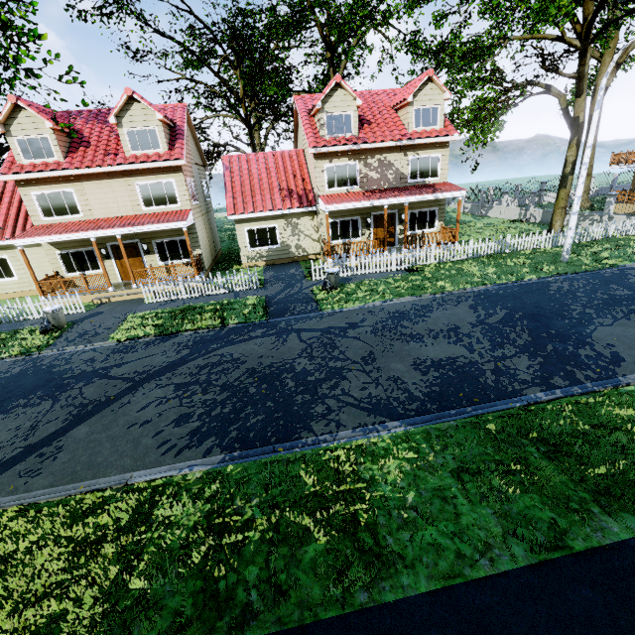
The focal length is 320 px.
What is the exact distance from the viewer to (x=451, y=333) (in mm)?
10234

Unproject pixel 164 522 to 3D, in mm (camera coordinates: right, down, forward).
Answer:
(-2508, 3353, 5195)

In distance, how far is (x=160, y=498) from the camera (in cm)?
565

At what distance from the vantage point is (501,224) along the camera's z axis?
85.4 feet

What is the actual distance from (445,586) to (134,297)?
56.8ft

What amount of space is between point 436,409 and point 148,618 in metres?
5.99

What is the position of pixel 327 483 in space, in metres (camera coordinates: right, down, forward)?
(0.18, 2.92, 5.58)

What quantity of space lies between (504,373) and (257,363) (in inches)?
266

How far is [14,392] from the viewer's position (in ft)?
30.9

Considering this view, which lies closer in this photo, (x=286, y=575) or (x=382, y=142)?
(x=286, y=575)

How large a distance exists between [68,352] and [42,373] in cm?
144

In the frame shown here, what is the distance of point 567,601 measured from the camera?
374cm

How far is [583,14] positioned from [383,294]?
1862 cm

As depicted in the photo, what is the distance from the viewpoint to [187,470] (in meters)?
6.13

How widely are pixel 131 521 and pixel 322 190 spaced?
17.2 meters

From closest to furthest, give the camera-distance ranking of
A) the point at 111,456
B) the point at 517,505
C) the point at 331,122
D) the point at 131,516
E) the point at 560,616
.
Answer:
the point at 560,616, the point at 517,505, the point at 131,516, the point at 111,456, the point at 331,122

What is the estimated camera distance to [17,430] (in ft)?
25.6

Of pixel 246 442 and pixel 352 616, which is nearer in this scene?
pixel 352 616

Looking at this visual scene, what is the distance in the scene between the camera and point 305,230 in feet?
65.2

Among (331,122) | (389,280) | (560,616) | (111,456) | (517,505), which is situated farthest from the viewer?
(331,122)

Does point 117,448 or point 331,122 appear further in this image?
point 331,122

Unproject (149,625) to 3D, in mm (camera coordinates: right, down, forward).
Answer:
(-2071, 3794, 3910)

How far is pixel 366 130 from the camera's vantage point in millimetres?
17766
